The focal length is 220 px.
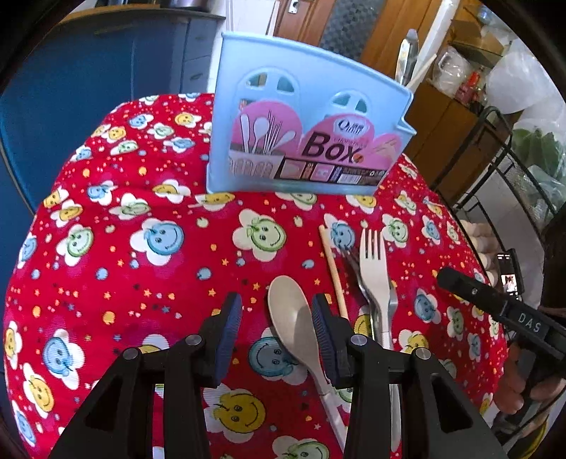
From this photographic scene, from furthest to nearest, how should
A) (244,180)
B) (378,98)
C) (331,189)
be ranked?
(331,189), (244,180), (378,98)

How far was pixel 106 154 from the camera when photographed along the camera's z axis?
0.19 metres

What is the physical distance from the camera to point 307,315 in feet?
0.43

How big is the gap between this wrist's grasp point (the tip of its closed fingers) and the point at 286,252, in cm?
4.1

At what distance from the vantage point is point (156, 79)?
55.5cm

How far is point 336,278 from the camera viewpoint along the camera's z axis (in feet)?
0.51

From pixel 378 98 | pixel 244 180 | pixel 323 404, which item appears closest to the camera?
pixel 323 404

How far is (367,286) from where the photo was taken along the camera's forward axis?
143mm

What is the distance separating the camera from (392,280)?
0.581 ft

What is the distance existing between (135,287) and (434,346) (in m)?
0.25

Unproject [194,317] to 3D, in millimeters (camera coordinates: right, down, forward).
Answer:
(-52, 46, 122)

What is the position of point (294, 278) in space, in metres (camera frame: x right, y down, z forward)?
(0.011, 0.025, 0.153)

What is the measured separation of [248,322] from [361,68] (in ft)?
0.61

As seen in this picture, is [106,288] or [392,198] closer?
[106,288]

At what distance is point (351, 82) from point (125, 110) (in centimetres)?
35.6

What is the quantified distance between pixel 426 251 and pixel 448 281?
0.08 m

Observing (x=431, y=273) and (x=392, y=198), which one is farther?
(x=392, y=198)

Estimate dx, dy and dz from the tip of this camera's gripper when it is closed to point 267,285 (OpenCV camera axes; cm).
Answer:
(-0.8, -0.5, 1.5)

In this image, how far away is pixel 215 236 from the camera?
149 millimetres

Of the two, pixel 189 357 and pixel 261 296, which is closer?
pixel 189 357

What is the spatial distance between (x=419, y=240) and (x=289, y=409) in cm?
21.8

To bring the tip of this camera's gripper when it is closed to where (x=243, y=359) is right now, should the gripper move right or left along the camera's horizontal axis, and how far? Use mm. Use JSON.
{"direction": "left", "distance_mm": 21}

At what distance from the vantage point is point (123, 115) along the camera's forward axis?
0.795 feet

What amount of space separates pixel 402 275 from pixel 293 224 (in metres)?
0.12

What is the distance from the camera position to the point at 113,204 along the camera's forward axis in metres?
0.16

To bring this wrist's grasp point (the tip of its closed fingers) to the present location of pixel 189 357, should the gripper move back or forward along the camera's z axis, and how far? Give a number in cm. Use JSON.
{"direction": "back", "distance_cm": 6.5}

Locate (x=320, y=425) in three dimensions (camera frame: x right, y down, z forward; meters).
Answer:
(0.025, 0.112, 0.097)
